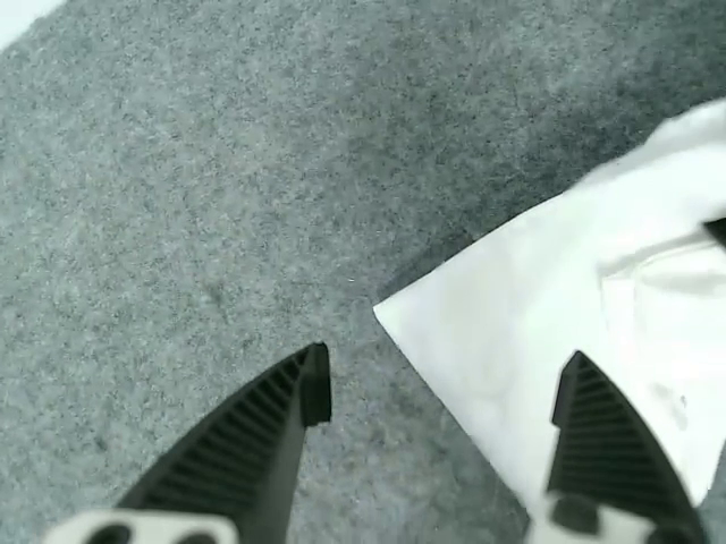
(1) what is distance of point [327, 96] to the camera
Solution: Estimated at 271 mm.
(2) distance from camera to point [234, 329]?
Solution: Roughly 272 mm.
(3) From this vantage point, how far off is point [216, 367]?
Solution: 272 mm or so.
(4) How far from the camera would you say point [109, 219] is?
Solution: About 284 mm.
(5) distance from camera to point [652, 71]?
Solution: 250 mm.
